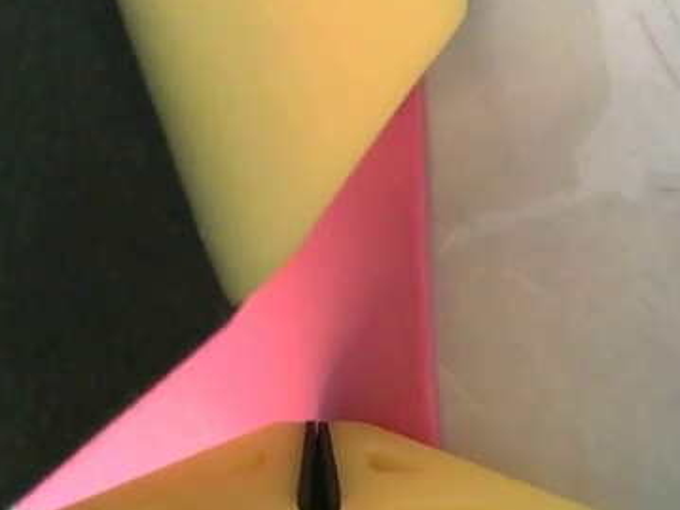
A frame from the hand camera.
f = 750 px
<question>I want to know how far the spot at (218, 340) is from the camera. Report lengths in centimeters. A rough figure will do. Just the number.</question>
<answer>10</answer>
<question>Looking at this photo, what's the depth of the spot at (122, 46), in centimeters? A rough figure will do. Just the number.</question>
<answer>4</answer>
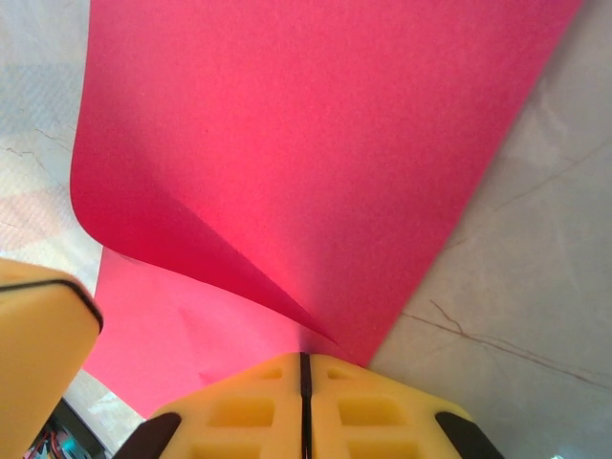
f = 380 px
<question>I want to know how far the spot at (321, 143) is from the camera. Report lengths in centimeters. A rough figure will do. Just the number.</question>
<answer>7</answer>
<question>Looking at this photo, what's the depth of the spot at (212, 170), in centimeters? A rough figure will do. Just the number.</question>
<answer>9</answer>
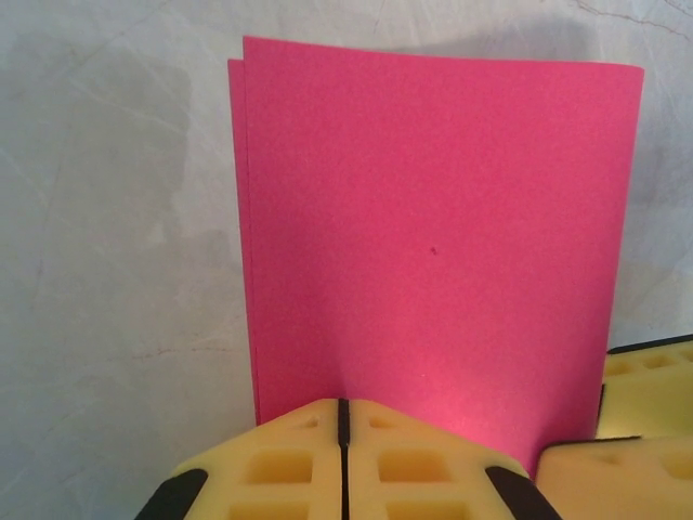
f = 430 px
<question>I want to know how far the spot at (489, 35) is from the camera. Report lengths in centimeters. A rough figure will do. Just the number.</question>
<answer>9</answer>
<question>Looking at this photo, what's the depth of the spot at (532, 113), in centimeters? A rough figure will do. Just the number.</question>
<answer>9</answer>
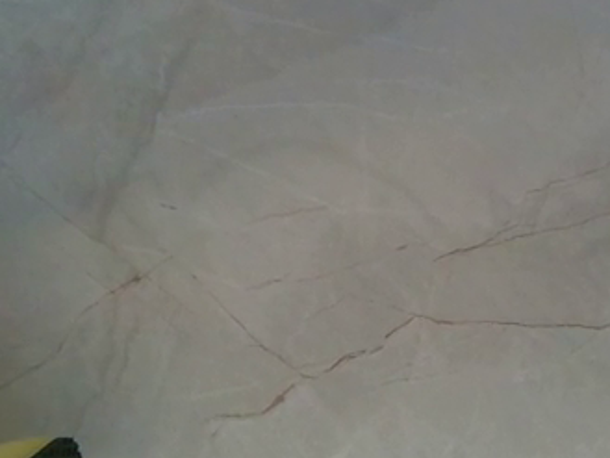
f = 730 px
<question>I want to know how far the spot at (423, 73) is from the camera. Report lengths in centimeters. A rough figure will do. Just the number.</question>
<answer>17</answer>
<question>Looking at this photo, what's the depth of the spot at (54, 193), in centimeters? A rough figure will do. Just the number.</question>
<answer>23</answer>
